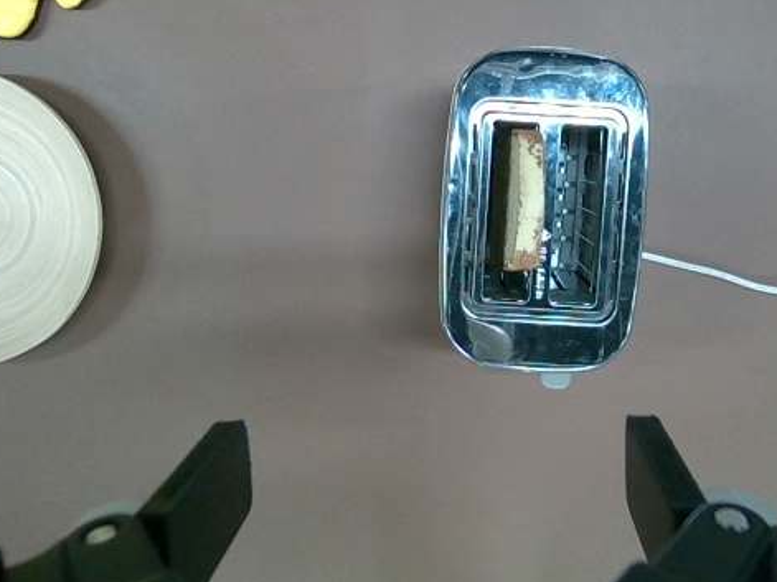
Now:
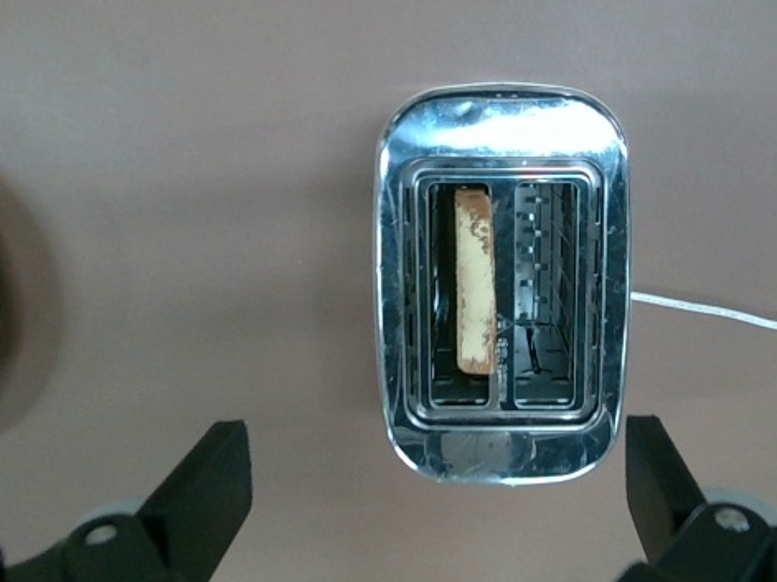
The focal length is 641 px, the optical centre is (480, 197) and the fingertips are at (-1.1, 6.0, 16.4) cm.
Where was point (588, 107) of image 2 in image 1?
[620, 70]
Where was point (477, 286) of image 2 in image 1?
[532, 191]
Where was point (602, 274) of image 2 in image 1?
[624, 201]
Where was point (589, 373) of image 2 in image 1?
[609, 281]
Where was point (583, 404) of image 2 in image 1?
[602, 307]
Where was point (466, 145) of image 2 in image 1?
[524, 91]
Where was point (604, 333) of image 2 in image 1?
[623, 248]
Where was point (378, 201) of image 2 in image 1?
[452, 130]
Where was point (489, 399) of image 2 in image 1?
[528, 297]
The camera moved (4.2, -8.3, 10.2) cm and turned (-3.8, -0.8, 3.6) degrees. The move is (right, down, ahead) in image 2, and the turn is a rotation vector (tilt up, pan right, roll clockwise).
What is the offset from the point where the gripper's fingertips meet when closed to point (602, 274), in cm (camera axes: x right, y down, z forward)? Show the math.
In image 1: (624, 201)
Lens distortion: small
With the camera's turn undone = (624, 201) rotated by (3.8, 0.8, -3.6) degrees = (632, 149)
Parallax in y = 149 - 274 = -125 px
Pixels from centre = 149 - 197 = -48 px
Depth = (focal length * move down - pixels from centre * move ahead) / parallax = (641 * (-8.3) - (-48) * 10.2) / (-125) = (-5320.3 - (-489.6)) / (-125) = -4830.7 / (-125) = 38.6 cm
Right of the camera = (x - centre x) * depth / focal length = (602 - 480) * 38.6 / 641 = 7.3 cm
Down from the camera = (y - centre y) * depth / focal length = (274 - 197) * 38.6 / 641 = 4.6 cm
From the fingertips = (right, down, depth) - fingertips = (7.3, 4.6, 38.6) - (-1.1, 6.0, 16.4) = (8.4, -1.4, 22.2) cm
Between the fingers? no
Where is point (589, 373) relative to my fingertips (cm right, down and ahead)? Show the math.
In image 1: (609, 281)
Lens distortion: small
With the camera's turn undone = (609, 281) rotated by (3.8, 0.8, -3.6) degrees = (621, 230)
Parallax in y = 230 - 373 = -143 px
Pixels from centre = 230 - 197 = 33 px
Depth = (focal length * move down - pixels from centre * move ahead) / parallax = (641 * (-8.3) - 33 * 10.2) / (-143) = (-5320.3 - 336.6) / (-143) = -5656.9 / (-143) = 39.6 cm
Right of the camera = (x - centre x) * depth / focal length = (589 - 480) * 39.6 / 641 = 6.7 cm
Down from the camera = (y - centre y) * depth / focal length = (373 - 197) * 39.6 / 641 = 10.9 cm
From the fingertips = (right, down, depth) - fingertips = (6.7, 10.9, 39.6) - (-1.1, 6.0, 16.4) = (7.8, 4.9, 23.2) cm
Between the fingers? no
